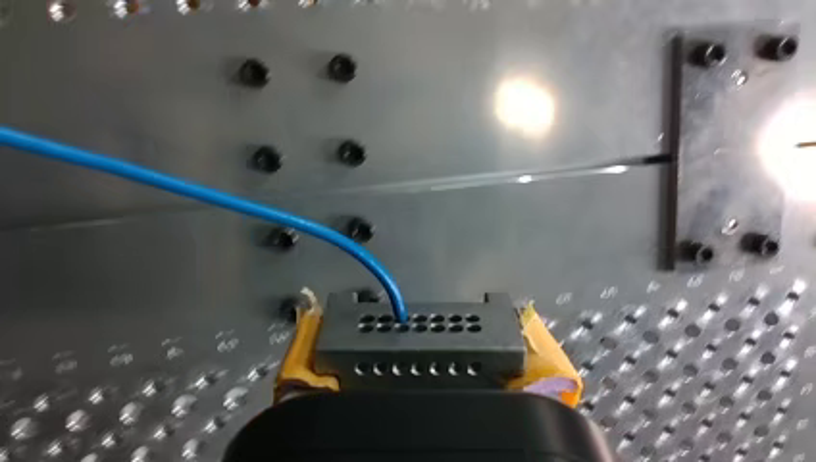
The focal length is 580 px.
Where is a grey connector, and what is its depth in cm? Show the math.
Position in the image: (420, 333)
Opposite edges: (318, 338), (522, 338)
Size in pixels = 522 − 318 = 204 px
True size ≈ 4.1 cm
Distance from the camera = focal length × true size / size in pixels = 580 × 4.1 / 204 = 11.7 cm
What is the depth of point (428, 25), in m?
0.209
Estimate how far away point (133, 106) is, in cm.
20.0
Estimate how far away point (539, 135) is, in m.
0.226
